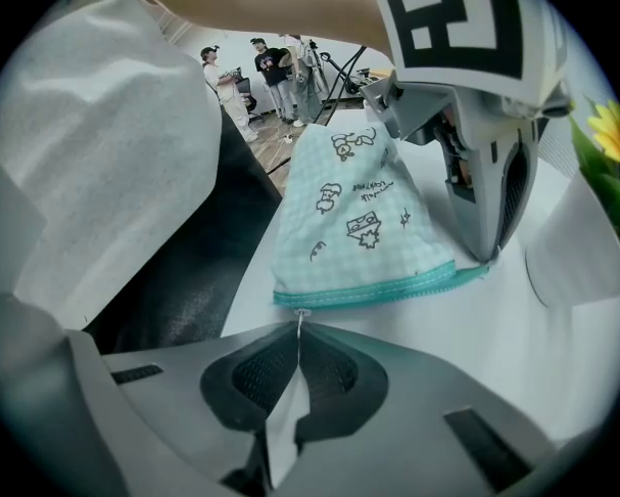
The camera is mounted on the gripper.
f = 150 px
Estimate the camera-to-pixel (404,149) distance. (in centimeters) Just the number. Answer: 17.6
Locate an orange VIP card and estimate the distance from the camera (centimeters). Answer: no orange VIP card in this image
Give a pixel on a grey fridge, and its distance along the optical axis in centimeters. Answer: not in frame
